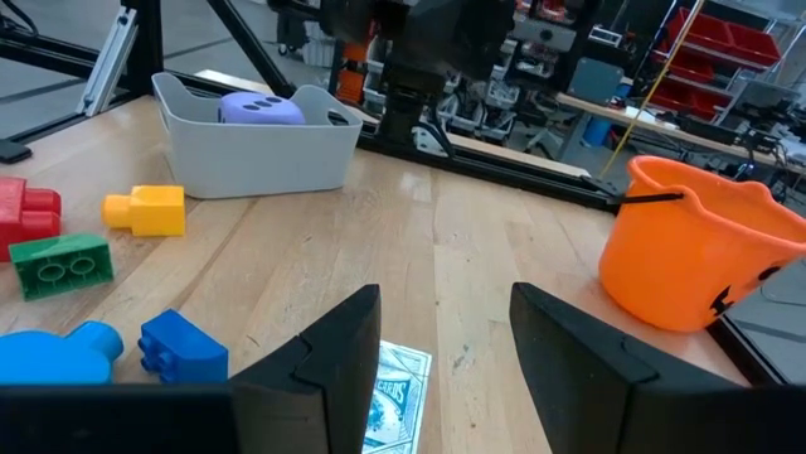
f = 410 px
(1) If a tag for the gripper must sit beside it facing the blue block near (183, 353), should it go on the gripper's left or right side?
Solution: left
(2) Suppose a half-photo thumbnail must include the blue block near (183, 353). Which half, left or right, should it show?
Solution: left
(3) In 'the orange block near (146, 212) is ___ the camera than the blue block near (183, 353)', which phrase, farther from or closer to, would make the sentence right?
Solution: farther from
(4) Pulled directly away from the camera, would the blue block near (183, 353) lead the way ahead of the orange block near (146, 212)?
Solution: no
